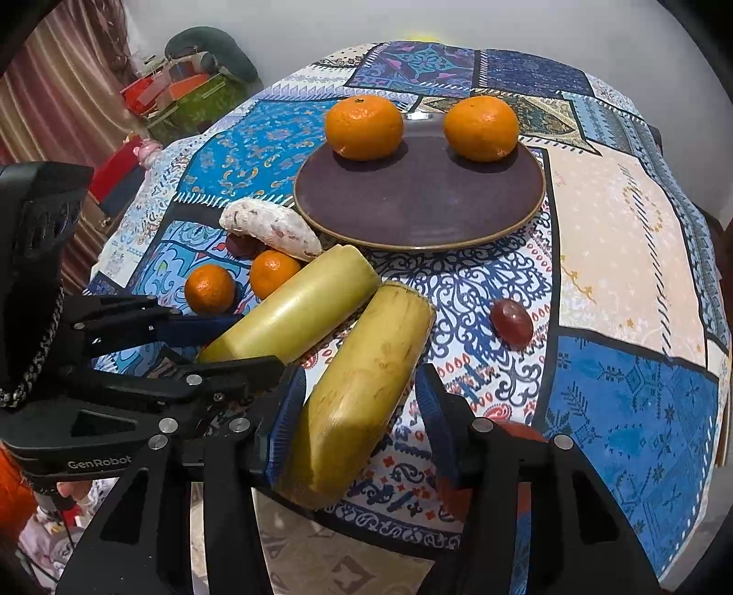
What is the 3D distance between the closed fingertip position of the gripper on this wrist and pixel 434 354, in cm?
4.0

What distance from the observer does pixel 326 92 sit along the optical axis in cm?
35.9

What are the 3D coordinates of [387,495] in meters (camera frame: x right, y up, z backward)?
(0.013, -0.088, -0.108)

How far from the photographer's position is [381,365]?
0.370ft

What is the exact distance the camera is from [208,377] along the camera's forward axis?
108mm

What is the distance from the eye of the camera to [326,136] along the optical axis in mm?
212

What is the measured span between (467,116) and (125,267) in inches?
15.89

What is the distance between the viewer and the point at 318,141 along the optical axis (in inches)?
10.29

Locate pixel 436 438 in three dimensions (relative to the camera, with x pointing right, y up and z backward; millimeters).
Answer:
(26, -45, -84)

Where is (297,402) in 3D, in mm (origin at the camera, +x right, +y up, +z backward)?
(-23, -37, -100)

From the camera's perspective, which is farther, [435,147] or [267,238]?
[435,147]

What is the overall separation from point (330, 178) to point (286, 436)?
204 mm

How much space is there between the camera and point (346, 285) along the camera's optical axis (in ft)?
0.484

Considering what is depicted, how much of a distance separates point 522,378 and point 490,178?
150mm

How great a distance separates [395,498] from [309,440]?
0.052m

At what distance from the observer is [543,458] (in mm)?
60

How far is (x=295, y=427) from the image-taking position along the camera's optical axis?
9.4 centimetres

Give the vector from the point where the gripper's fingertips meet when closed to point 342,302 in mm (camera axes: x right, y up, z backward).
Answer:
(-9, 37, -19)

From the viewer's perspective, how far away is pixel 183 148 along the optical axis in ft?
0.996

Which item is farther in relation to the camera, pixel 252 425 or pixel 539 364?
pixel 539 364

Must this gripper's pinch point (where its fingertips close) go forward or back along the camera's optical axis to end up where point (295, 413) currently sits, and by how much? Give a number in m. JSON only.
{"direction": "back", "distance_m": 0.033}

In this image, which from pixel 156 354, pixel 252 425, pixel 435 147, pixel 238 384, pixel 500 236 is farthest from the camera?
pixel 435 147

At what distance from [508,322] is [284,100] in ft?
1.547

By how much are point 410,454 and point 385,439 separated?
14 millimetres

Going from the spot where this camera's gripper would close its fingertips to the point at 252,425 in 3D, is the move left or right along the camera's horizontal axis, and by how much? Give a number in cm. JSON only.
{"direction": "left", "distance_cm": 3.4}

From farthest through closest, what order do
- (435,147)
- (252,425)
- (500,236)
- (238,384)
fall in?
(435,147)
(500,236)
(238,384)
(252,425)

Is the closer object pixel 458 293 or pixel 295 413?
pixel 295 413
